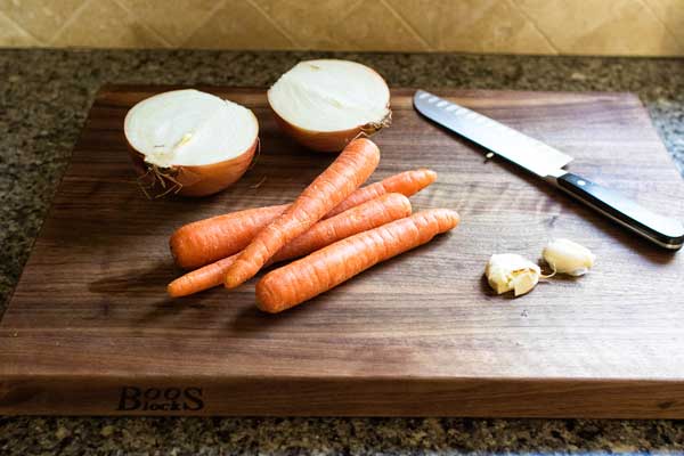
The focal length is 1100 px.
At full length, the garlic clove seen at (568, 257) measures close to 0.04m.
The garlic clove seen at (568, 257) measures 0.02m across.
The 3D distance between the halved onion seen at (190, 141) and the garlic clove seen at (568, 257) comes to 0.29m.
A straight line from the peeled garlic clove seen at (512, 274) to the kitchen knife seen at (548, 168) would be 0.13m long.
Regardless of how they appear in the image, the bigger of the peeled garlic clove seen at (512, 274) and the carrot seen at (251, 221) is the carrot.
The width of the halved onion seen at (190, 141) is 0.10m.
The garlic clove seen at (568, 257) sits 0.78m from the camera.
